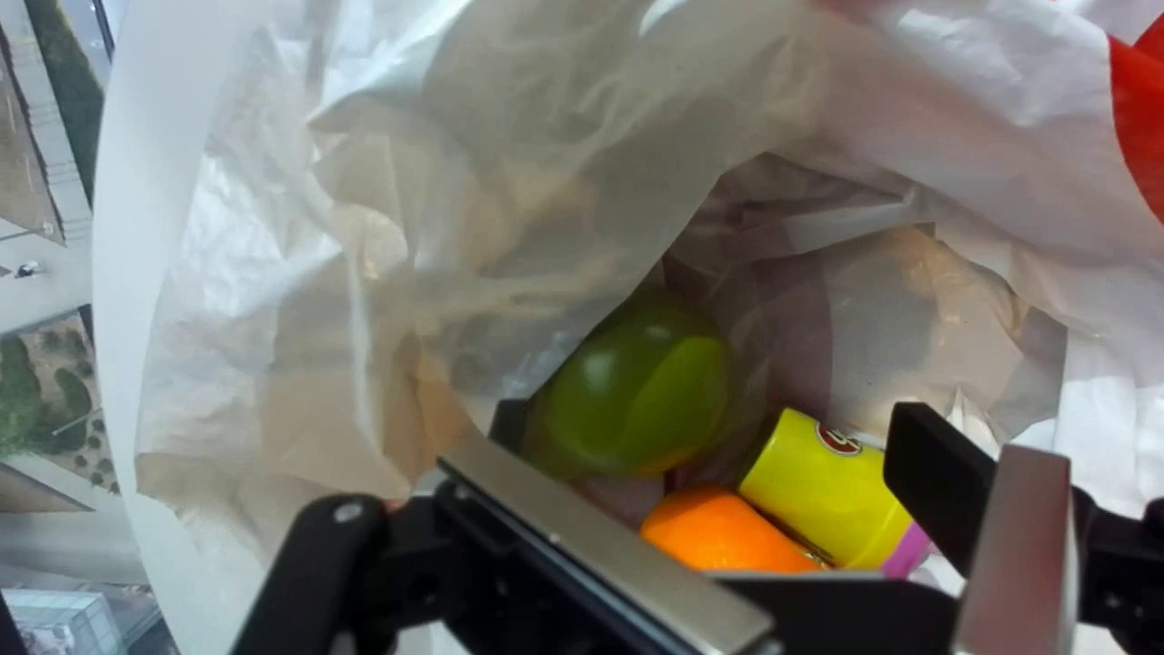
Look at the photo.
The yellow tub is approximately 42 mm in width.
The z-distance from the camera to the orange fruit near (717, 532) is 225 mm.
